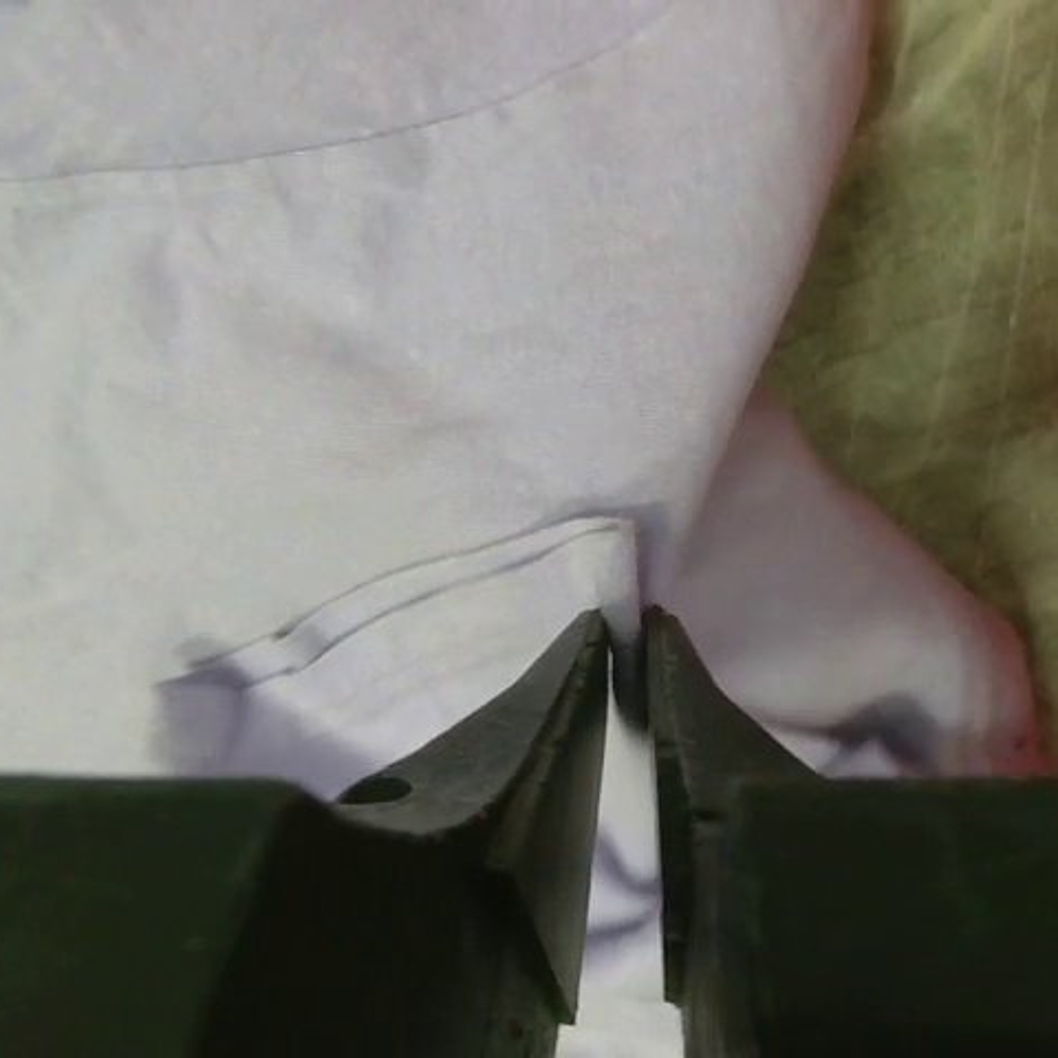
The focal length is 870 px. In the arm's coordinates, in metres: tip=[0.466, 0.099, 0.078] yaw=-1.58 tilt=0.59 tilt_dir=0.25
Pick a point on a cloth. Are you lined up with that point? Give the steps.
Cloth: at (358, 318)
Going straight down, the gripper lands at: (675, 536)
Gap right in the image ~ -0.074 m
Gap up in the image ~ 0.048 m
Image right, in the arm's axes = (cos(yaw), sin(yaw)) = (cos(-1.58), sin(-1.58)) = (-0.009, -1.000)
Image up, in the arm's axes = (-sin(yaw), cos(yaw)) = (1.000, -0.009)
Move = gap right * image right + gap up * image up = -0.074 * (-0.009, -1.000) + 0.048 * (1.000, -0.009) = (0.049, 0.074) m
Target = tip + move = (0.466, 0.099) + (0.049, 0.074) = (0.515, 0.173) m
Length of the move = sqrt(0.049**2 + 0.074**2) = 0.089 m
Lined up (within 0.02 m)? 0.089 >= 0.02, so no
